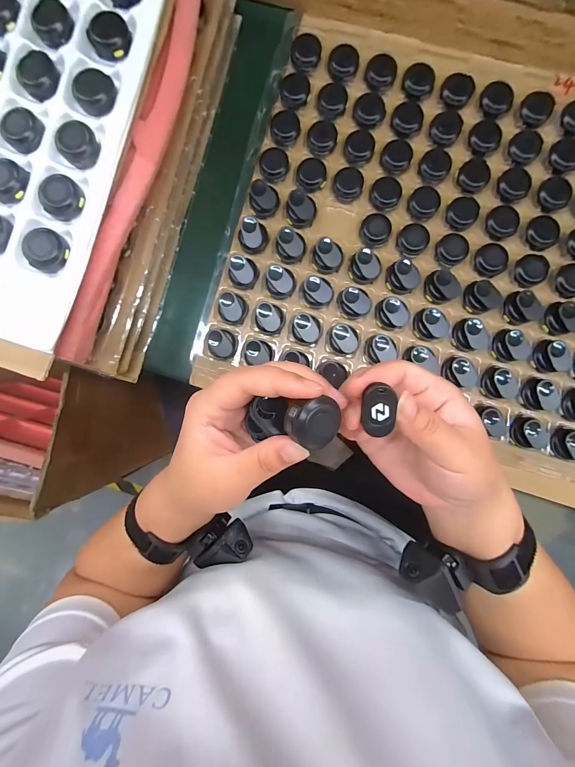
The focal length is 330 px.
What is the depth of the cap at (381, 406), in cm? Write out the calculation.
Opposite edges: (381, 382), (376, 437)
Physical span ≈ 2.9 cm
Apparent span = √((381 − 376)² + (437 − 382)²) = 55 px
Depth = focal length × physical span / apparent span = 330 × 2.9 / 55 = 17.4 cm
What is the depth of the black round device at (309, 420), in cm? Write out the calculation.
Opposite edges: (283, 423), (340, 423)
Physical span ≈ 3.1 cm
Apparent span = 340 − 283 = 57 px
Depth = focal length × physical span / apparent span = 330 × 3.1 / 57 = 17.9 cm
